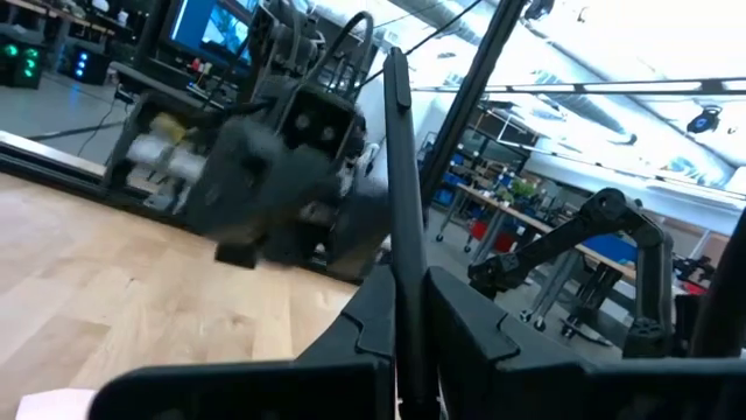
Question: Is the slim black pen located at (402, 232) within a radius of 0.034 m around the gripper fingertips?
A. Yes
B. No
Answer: A.

